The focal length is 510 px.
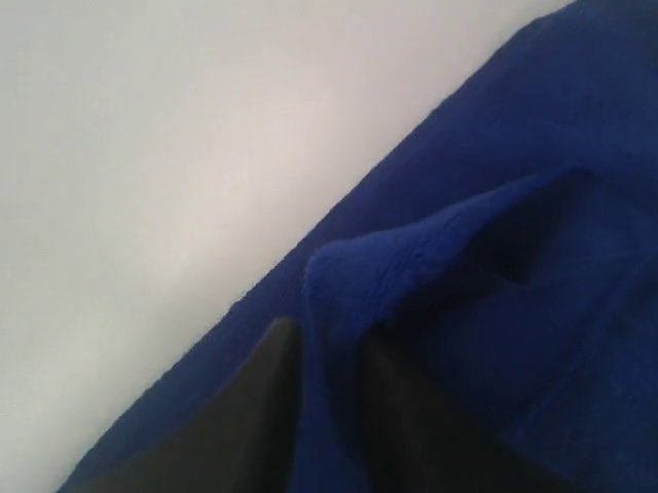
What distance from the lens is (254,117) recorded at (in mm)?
199

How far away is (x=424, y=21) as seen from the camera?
19.3 centimetres

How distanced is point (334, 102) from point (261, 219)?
2.07 inches

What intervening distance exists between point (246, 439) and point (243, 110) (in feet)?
0.50

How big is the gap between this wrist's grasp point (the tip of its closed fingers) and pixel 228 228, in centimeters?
8.7

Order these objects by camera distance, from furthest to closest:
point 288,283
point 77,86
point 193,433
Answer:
point 77,86 > point 288,283 > point 193,433

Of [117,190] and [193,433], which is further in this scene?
[117,190]

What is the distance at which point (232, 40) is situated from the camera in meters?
0.21

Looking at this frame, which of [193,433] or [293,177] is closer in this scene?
[193,433]

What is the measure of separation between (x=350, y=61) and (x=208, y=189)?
7.4cm

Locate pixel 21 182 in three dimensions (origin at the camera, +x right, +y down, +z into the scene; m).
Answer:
(-0.127, -0.017, 0.212)

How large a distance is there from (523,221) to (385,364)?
0.301 ft

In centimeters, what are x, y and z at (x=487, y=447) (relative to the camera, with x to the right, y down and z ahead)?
(2.2, 3.0, 7.0)

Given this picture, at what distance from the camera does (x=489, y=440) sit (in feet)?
0.24

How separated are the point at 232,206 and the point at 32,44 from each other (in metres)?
0.12

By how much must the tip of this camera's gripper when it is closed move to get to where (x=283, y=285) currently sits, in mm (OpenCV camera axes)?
(-15, -10, 61)

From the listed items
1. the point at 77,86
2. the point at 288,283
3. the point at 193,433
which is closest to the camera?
the point at 193,433

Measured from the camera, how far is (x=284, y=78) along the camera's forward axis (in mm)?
199

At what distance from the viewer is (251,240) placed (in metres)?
0.19

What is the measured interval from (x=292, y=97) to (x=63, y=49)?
0.11 meters

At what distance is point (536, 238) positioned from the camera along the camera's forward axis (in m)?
0.17

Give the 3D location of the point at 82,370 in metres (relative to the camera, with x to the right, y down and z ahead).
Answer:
(-0.092, 0.055, 0.193)

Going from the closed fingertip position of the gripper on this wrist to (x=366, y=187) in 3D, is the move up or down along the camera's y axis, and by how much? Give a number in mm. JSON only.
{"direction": "up", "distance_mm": 45}

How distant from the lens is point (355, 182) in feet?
0.61

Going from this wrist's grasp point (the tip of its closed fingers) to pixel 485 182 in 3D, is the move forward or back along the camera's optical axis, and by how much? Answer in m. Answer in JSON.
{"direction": "forward", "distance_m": 0.050}

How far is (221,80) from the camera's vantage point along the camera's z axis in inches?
8.03
